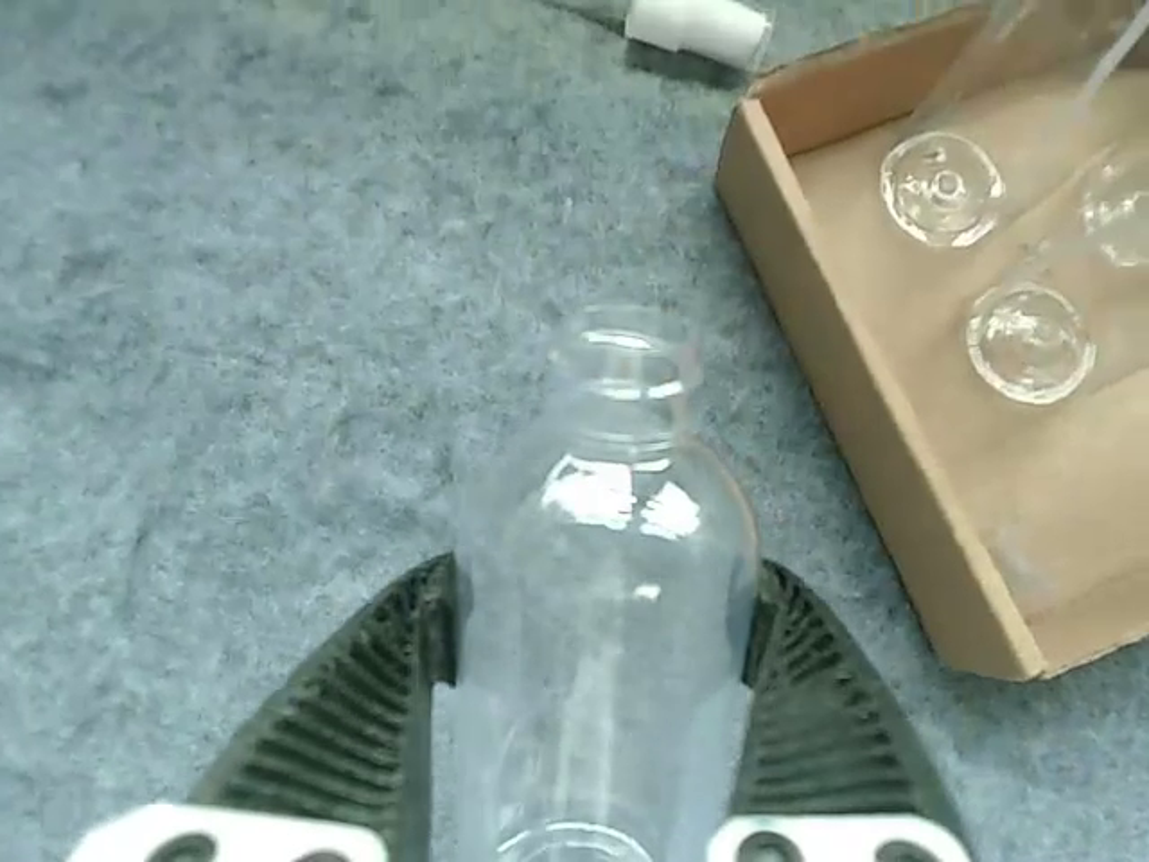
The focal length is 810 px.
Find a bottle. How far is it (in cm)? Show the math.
Pixel: (607, 552)
Edges: (462, 584), (754, 584)
Apparent span = 754 - 462 = 292 px
True span: about 4.3 cm
Distance = focal length * true span / apparent span = 810 * 4.3 / 292 = 11.9 cm
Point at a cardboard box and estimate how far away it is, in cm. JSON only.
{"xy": [1008, 507], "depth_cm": 22.6}
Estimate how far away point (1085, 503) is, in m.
0.23
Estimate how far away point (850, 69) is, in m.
0.21
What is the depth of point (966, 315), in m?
0.24
